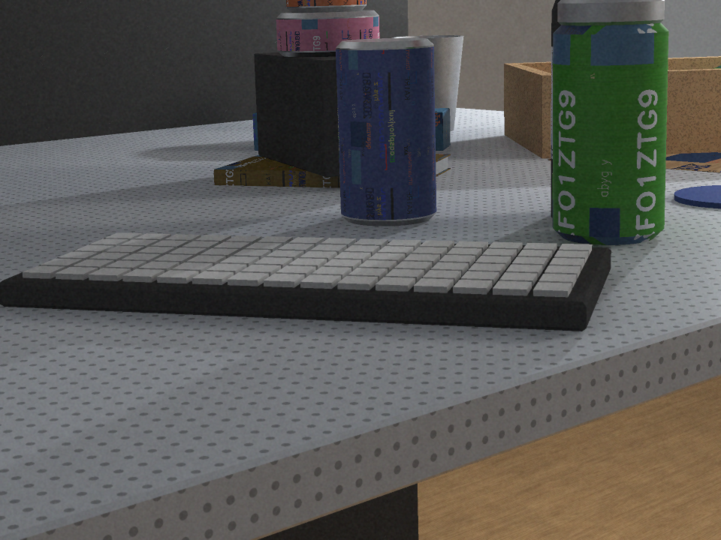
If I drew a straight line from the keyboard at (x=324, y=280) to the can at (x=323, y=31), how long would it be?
0.441m
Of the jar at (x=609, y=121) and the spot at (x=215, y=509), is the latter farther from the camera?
no
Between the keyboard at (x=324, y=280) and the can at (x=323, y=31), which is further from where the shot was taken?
the can
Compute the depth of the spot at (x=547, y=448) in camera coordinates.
2.824m
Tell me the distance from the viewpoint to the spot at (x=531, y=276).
0.628m
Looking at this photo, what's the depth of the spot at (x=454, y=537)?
2.381m
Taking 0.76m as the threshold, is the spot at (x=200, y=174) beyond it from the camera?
yes
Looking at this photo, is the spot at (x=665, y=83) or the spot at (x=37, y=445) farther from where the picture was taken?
the spot at (x=665, y=83)
